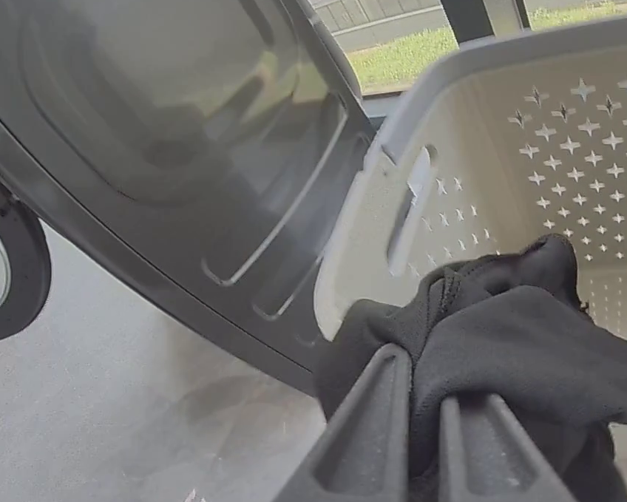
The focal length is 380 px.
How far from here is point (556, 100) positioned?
26.0 centimetres

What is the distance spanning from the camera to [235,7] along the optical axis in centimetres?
37.9

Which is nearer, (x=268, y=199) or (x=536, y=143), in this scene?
(x=536, y=143)

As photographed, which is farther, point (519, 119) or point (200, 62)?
point (200, 62)

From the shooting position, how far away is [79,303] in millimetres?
1323

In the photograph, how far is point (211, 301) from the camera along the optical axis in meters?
0.433

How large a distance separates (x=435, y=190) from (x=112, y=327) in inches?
42.28

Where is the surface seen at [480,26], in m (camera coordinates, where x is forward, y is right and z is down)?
(0.445, 0.230, -0.315)

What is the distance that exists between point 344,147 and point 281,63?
15.5cm

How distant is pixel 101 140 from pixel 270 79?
20.5 centimetres

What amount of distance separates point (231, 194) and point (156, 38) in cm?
17.9

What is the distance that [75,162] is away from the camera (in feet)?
1.036

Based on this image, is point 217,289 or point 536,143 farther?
point 217,289

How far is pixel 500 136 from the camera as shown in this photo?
0.315 metres

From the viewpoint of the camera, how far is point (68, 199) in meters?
0.318

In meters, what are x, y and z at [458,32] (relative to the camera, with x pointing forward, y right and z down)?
(0.468, 0.203, -0.316)

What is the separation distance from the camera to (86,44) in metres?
0.295

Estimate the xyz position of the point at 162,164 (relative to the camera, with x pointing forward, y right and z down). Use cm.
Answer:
(36.9, -14.9, -7.7)

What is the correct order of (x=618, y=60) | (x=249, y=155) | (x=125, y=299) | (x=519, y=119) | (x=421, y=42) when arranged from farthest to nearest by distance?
1. (x=125, y=299)
2. (x=421, y=42)
3. (x=249, y=155)
4. (x=519, y=119)
5. (x=618, y=60)

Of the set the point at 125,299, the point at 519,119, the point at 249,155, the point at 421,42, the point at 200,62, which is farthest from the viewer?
the point at 125,299

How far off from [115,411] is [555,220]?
967mm

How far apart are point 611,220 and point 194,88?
1.555ft

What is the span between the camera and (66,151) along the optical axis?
1.010 ft
